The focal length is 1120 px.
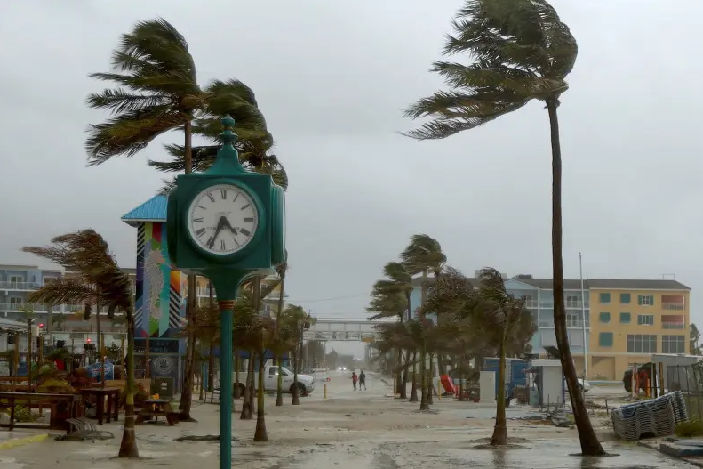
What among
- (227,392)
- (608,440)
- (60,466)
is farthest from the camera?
(608,440)

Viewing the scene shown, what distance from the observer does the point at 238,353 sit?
40007mm

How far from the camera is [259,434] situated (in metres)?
25.7

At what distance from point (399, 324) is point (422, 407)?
12.4m

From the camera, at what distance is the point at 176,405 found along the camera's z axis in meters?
42.5

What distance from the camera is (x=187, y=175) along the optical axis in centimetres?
912

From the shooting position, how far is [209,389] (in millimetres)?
60329

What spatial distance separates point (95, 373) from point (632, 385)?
3334cm

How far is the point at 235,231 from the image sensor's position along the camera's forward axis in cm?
904

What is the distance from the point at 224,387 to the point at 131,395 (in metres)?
13.2

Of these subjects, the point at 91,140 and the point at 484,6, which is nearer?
the point at 484,6

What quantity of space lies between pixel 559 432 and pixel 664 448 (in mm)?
8550

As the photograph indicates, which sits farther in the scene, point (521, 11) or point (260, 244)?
point (521, 11)

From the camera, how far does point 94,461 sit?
1968 cm

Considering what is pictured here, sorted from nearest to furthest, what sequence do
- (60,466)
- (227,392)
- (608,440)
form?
1. (227,392)
2. (60,466)
3. (608,440)

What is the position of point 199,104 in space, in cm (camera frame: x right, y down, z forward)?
(-440, -376, 3243)

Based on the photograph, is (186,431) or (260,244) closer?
(260,244)

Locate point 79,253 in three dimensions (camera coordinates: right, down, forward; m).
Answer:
(-4.94, 0.34, 20.20)

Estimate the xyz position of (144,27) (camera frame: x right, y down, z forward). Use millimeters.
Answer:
(-6068, -6065, 32818)

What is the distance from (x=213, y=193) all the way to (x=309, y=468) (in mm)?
10999

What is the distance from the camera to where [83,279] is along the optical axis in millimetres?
23518

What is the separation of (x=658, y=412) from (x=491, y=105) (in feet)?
33.1

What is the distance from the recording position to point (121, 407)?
36.3 metres
